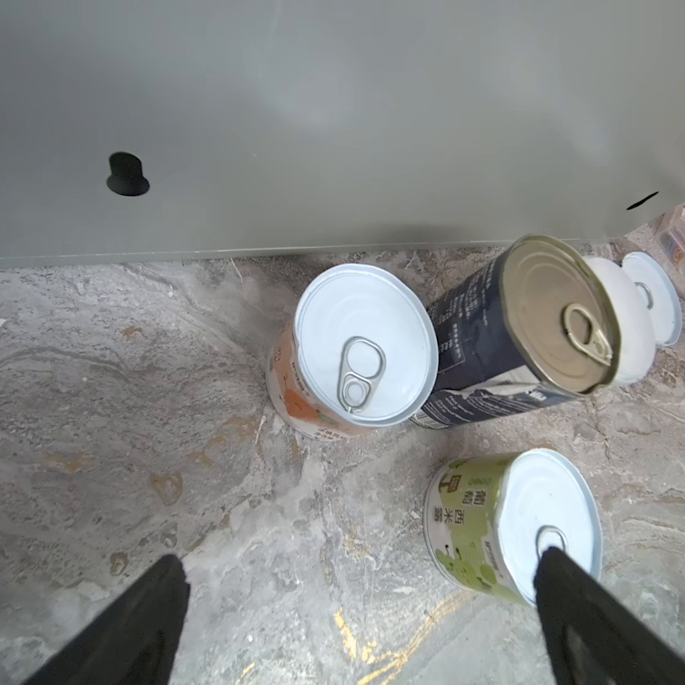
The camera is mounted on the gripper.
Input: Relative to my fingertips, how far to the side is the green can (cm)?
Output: right: 7.9
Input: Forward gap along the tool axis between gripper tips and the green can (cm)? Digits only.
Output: 7.8
